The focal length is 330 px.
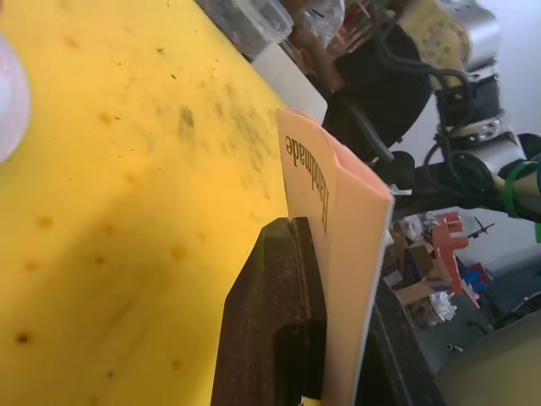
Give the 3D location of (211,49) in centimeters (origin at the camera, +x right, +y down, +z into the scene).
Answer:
(-5.5, -14.7, 31.5)

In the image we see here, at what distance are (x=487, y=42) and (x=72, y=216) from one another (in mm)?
361

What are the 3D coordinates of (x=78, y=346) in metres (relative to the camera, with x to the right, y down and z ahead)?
(-0.065, 0.048, 0.112)

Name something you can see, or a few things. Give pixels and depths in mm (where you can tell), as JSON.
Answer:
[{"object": "clear plastic container", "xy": [254, 20]}, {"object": "matchbox", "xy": [338, 229]}, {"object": "yellow mat", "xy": [118, 195], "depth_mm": 155}]

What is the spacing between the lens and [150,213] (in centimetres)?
16.4

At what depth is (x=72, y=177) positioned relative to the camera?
5.61 inches

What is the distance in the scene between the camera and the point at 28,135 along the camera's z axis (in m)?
0.138

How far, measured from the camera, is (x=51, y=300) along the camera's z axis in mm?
113

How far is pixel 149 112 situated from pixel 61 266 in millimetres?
112

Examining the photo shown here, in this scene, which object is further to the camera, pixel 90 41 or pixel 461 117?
pixel 461 117

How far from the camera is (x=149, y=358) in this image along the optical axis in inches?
5.00

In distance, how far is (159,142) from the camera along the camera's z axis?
0.194m

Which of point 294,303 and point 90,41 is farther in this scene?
point 90,41

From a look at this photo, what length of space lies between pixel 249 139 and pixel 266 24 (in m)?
0.187

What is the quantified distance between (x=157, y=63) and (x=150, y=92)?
37mm

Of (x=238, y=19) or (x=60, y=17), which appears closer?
(x=60, y=17)

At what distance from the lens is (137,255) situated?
14.6 cm

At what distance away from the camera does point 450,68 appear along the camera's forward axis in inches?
12.66
